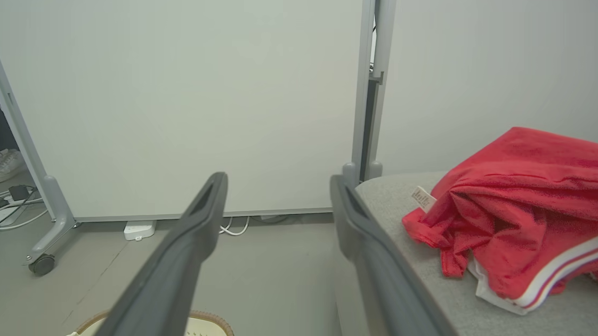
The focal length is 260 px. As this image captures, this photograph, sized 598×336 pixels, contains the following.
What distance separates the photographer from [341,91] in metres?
0.704

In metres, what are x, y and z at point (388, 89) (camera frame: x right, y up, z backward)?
(0.237, 0.210, -0.711)

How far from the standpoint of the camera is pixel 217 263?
750 mm

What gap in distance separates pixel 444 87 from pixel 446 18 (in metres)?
0.168

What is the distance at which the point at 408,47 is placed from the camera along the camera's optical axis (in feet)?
2.182

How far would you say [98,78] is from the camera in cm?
64.5

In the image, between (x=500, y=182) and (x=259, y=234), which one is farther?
(x=259, y=234)

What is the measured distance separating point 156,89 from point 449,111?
2.633 ft

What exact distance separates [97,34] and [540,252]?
0.900m

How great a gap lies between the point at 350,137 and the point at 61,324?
0.891 m

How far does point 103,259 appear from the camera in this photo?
0.759m

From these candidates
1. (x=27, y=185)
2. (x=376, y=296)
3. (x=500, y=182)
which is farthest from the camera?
(x=27, y=185)

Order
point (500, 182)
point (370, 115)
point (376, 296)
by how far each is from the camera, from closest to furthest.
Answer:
point (376, 296)
point (500, 182)
point (370, 115)

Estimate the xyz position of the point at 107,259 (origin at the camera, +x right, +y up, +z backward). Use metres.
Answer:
(-0.598, -0.288, -0.763)

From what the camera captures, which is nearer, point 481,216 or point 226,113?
point 481,216

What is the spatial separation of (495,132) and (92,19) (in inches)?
44.28

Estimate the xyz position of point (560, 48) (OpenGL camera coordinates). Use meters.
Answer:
(0.679, 0.310, -0.678)

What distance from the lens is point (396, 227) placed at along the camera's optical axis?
36.6 centimetres

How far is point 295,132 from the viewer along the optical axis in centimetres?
74.5

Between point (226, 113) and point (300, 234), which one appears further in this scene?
point (300, 234)

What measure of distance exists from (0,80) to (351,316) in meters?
1.028

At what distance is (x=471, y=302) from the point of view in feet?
0.818

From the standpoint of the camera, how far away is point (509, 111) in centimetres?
75.0
